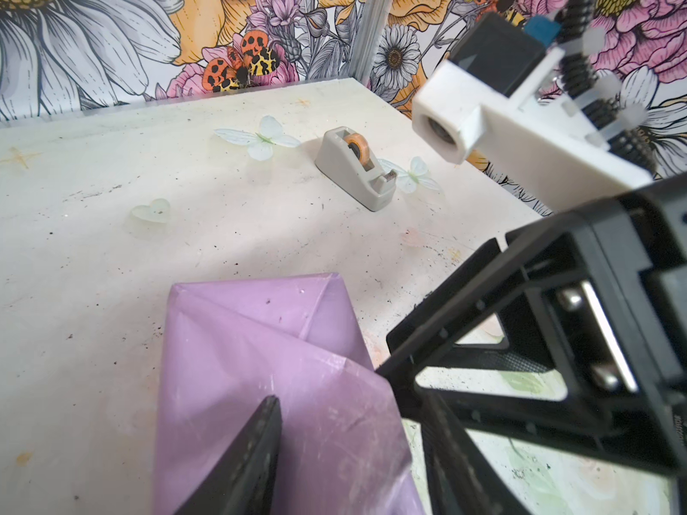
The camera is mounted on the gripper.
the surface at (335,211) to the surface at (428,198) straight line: 169 mm
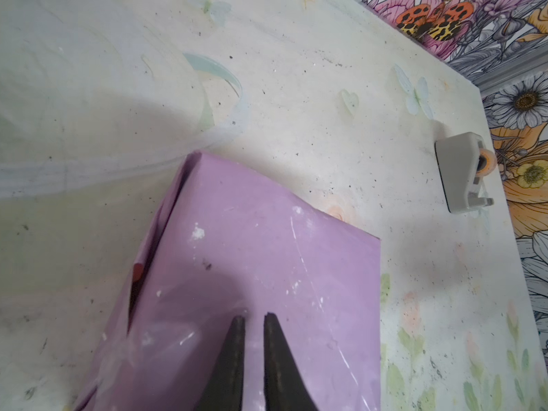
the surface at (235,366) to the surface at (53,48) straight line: 204 mm
